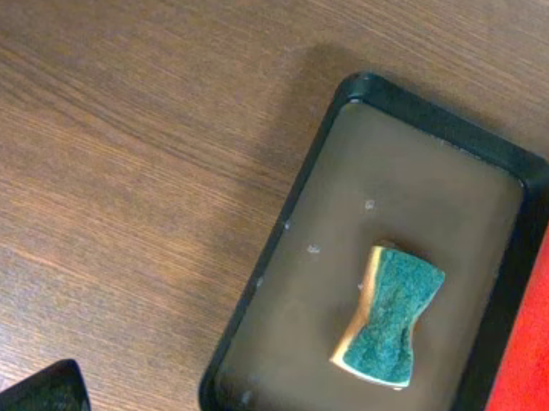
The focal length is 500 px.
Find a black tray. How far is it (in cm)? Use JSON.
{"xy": [366, 87], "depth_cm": 39.2}
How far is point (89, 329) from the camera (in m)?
0.343
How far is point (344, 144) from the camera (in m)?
0.398
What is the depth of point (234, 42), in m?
0.401
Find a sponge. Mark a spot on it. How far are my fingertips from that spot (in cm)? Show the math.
Where the fingertips would meet: at (329, 384), depth ≈ 9.5 cm
Sponge: at (402, 278), depth ≈ 36.4 cm
Ahead = object depth − fingertip depth = 36.4 − 9.5 = 26.9 cm
Right of the fingertips ≈ 5.1 cm
Down from the fingertips ≈ 1.8 cm
Distance = √(ahead² + right² + down²) = √(26.9² + 5.1² + 1.8²) = 27.4 cm
